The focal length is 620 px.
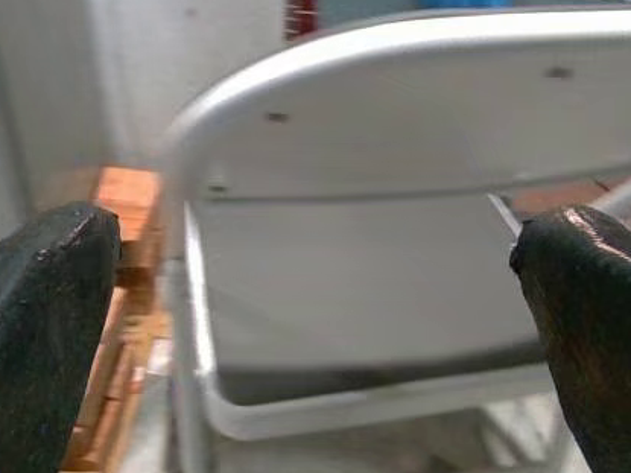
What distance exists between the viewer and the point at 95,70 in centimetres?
89.3

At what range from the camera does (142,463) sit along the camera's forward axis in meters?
0.866

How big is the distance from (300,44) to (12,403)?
0.226 metres

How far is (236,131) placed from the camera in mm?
293

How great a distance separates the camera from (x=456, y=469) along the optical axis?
91.1 cm

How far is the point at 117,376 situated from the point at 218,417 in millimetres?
385

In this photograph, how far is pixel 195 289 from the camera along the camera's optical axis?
449 millimetres

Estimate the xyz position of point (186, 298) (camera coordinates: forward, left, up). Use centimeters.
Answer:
(45.0, 9.6, -4.6)

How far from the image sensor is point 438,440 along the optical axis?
3.071 ft

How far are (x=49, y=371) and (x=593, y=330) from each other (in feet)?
0.229

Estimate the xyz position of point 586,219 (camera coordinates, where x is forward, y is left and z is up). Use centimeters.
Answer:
(9.2, -3.9, 0.3)

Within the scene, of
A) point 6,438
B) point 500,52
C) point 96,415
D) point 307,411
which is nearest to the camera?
point 6,438

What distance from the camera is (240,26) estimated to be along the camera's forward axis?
3.011 ft

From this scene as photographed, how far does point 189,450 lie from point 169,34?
646 mm

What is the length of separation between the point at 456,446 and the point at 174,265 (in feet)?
2.143

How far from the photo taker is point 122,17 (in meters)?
0.901

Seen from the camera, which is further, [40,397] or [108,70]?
[108,70]

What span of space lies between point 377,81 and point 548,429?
2.717 feet

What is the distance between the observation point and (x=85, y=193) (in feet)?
2.850

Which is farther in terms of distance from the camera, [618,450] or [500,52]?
[500,52]

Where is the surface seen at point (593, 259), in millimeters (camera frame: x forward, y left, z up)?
(83, -36, -3)

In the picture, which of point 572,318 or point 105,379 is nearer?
point 572,318

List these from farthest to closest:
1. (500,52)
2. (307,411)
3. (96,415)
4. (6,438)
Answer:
(96,415)
(307,411)
(500,52)
(6,438)
